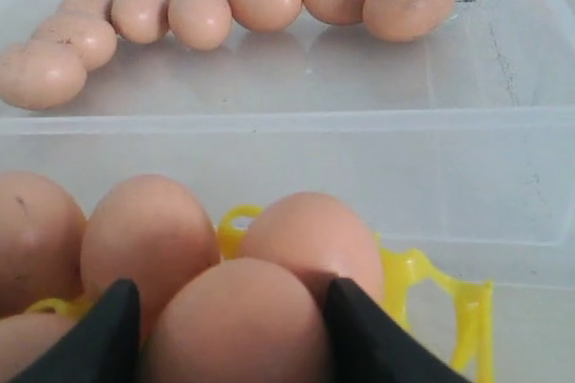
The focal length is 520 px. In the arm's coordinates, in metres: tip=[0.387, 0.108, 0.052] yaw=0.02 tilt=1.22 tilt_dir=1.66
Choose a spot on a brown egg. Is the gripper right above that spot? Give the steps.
Brown egg: pixel (233, 369)
Where the gripper would land: (234, 316)
Gap right in the picture ~ 0.004 m
Gap up in the picture ~ -0.024 m
Picture right, in the arm's axes = (cos(yaw), sin(yaw)) = (cos(0.02), sin(0.02)) = (1.000, 0.020)
Picture up, in the arm's axes = (-sin(yaw), cos(yaw)) = (-0.020, 1.000)
Move = gap right * picture right + gap up * picture up = 0.004 * (1.000, 0.020) + (-0.024) * (-0.020, 1.000) = (0.004, -0.024) m
New position = tip + move = (0.387, 0.108) + (0.004, -0.024) = (0.391, 0.084) m
Length of the move = sqrt(0.004**2 + (-0.024)**2) = 0.024 m
Lined up (within 0.02 m)? 0.024 >= 0.02, so no
